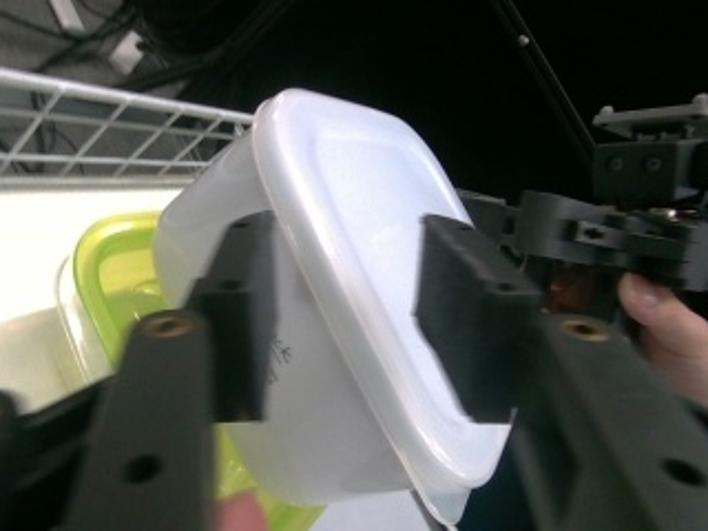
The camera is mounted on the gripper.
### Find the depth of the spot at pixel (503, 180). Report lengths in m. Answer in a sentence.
The camera's distance to the spot at pixel (503, 180) comes out to 1.216 m.

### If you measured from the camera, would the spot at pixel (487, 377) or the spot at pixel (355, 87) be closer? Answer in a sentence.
Between the spot at pixel (487, 377) and the spot at pixel (355, 87), the lens is nearest to the spot at pixel (487, 377).

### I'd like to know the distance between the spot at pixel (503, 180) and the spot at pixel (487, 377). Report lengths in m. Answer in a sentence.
Taking depth into account, the spot at pixel (503, 180) and the spot at pixel (487, 377) are 1.204 m apart.

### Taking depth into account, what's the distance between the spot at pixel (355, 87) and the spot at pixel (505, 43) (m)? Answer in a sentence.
From the spot at pixel (355, 87) to the spot at pixel (505, 43) it is 0.387 m.

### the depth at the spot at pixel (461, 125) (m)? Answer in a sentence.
The spot at pixel (461, 125) lies at roughly 1.228 m from the camera.

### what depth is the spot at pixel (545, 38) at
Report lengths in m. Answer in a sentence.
The depth of the spot at pixel (545, 38) is 1.122 m.

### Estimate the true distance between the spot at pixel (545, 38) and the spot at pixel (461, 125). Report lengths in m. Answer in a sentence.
The real-world distance between the spot at pixel (545, 38) and the spot at pixel (461, 125) is approximately 0.255 m.

